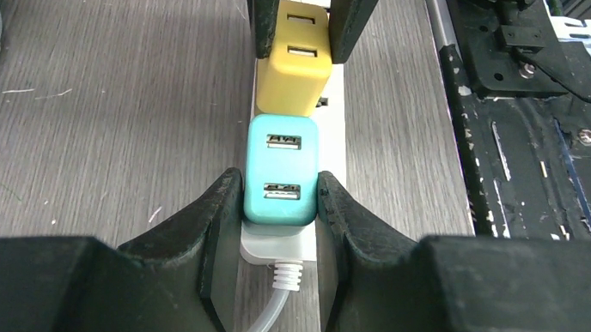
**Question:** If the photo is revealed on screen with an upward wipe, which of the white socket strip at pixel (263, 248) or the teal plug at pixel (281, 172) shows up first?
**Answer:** the white socket strip

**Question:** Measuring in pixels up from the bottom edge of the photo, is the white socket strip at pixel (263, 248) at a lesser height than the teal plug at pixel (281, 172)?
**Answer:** yes

